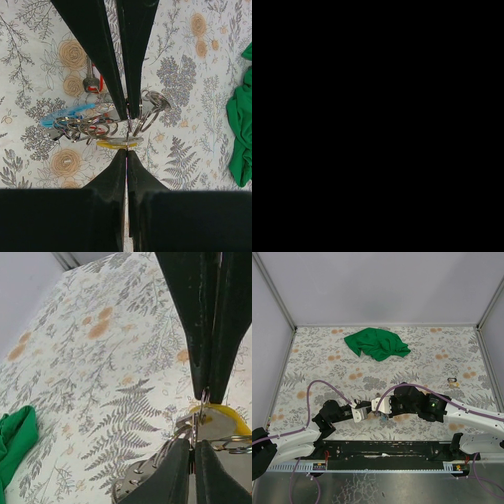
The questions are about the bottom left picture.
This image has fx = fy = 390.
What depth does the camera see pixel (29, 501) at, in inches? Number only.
17.5
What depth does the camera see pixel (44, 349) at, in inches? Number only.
27.2
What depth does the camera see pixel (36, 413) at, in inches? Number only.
22.1
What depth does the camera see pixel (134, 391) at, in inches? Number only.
18.3
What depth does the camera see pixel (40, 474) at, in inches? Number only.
18.3
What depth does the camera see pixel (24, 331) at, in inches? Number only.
31.5
